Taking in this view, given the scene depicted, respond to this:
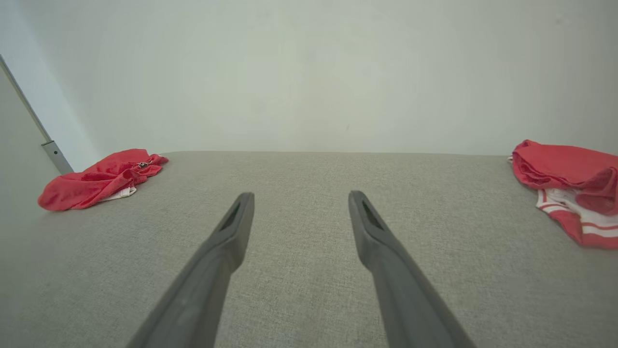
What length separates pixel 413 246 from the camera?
0.236m

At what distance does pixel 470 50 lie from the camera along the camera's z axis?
47.4 cm

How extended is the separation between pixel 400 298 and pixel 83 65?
1.202 meters

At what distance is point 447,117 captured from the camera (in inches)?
21.54

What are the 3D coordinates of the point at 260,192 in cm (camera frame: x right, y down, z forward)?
(-7.4, 0.1, 35.2)

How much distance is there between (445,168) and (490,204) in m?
0.104

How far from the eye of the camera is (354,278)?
215mm

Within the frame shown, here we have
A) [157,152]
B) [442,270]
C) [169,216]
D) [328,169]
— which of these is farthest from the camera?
[157,152]

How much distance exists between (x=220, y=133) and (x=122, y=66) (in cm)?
39.5

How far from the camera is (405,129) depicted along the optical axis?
0.587 m

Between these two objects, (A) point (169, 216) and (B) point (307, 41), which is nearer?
(A) point (169, 216)

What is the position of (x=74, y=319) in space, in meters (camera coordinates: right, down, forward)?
(-0.241, 0.131, 0.225)

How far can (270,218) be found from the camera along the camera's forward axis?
0.298m

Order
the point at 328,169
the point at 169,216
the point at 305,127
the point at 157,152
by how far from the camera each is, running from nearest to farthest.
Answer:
1. the point at 169,216
2. the point at 328,169
3. the point at 305,127
4. the point at 157,152

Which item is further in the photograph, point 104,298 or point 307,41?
point 307,41

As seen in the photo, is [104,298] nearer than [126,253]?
Yes

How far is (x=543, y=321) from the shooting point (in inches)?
6.52

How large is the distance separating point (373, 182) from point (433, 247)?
0.135 meters

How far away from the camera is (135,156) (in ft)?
1.608

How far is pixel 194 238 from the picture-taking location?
11.29 inches

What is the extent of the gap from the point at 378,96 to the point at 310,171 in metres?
0.310

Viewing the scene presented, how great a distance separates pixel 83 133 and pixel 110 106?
267 millimetres

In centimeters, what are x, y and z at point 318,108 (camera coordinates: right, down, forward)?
(2.3, -22.3, 62.7)
